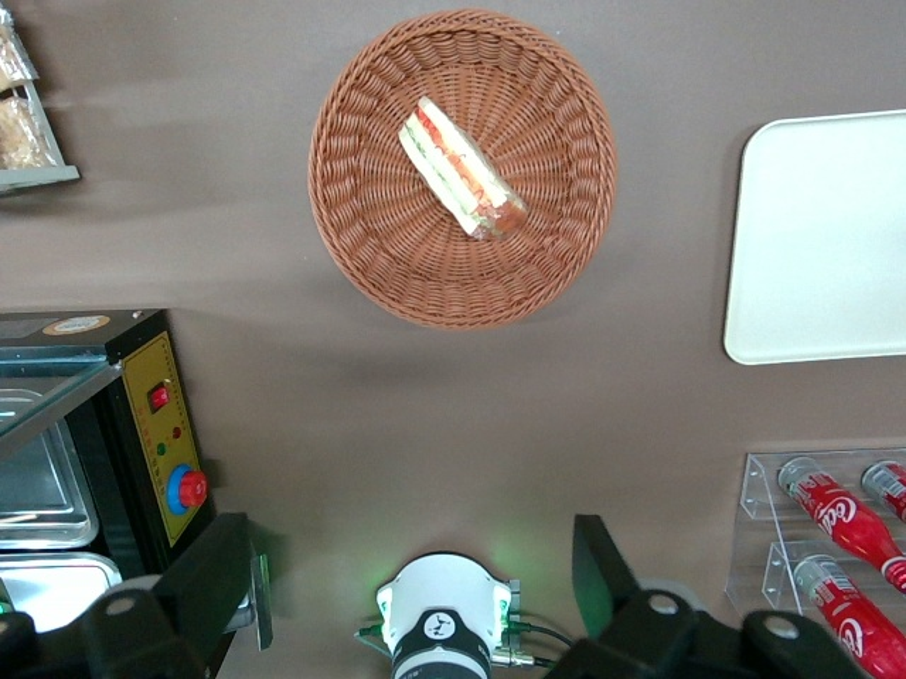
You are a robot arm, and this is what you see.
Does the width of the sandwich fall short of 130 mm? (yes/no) yes
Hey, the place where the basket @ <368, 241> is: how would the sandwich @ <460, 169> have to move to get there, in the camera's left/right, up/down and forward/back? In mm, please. 97 mm left, then 42 mm down, then 106 mm forward
